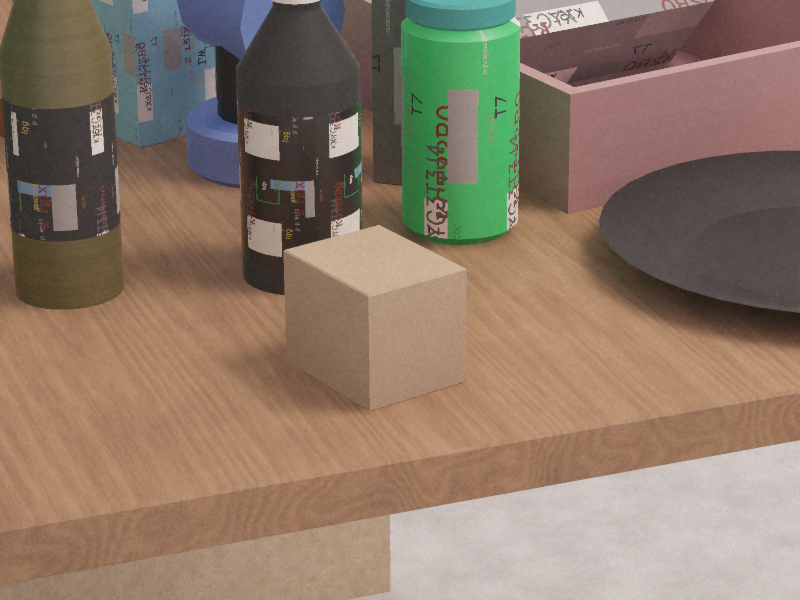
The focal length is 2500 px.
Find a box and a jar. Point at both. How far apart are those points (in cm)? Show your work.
Box: pixel (375, 316), depth ≈ 122.0 cm
Jar: pixel (460, 119), depth ≈ 140.7 cm
Offset across the image ≈ 11.9 cm
Depth offset = 140.7 - 122.0 = 18.7 cm
Total distance = √(offset across the image² + depth offset²) = √(11.9² + 18.7²) = 22.2 cm
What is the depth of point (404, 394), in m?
1.247
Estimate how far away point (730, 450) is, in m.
1.258
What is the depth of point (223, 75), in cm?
153.2
